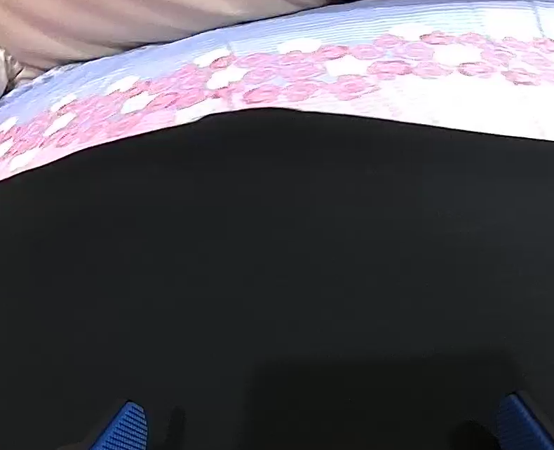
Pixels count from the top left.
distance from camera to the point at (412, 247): 16.3 cm
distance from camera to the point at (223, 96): 33.0 cm
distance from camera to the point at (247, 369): 14.7 cm
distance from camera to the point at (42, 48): 50.4 cm
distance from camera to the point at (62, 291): 19.6 cm
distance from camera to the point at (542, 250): 14.7 cm
